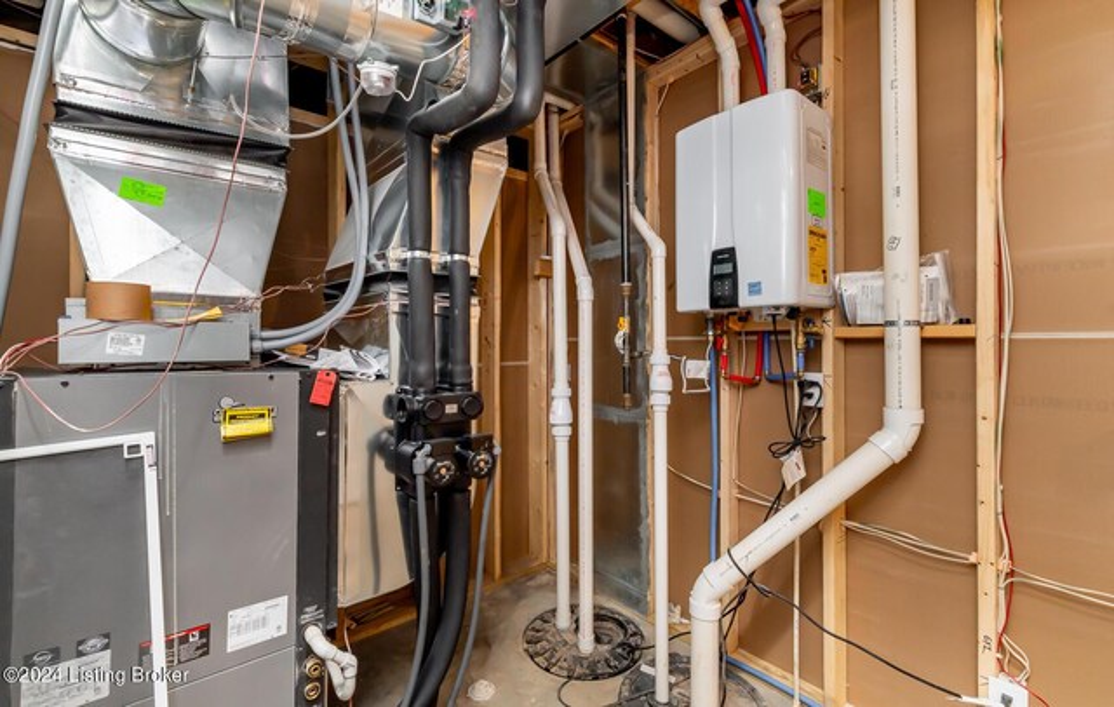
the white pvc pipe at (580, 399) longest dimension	1.85m
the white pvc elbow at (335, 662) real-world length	0.19m
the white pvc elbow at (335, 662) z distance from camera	1.41m
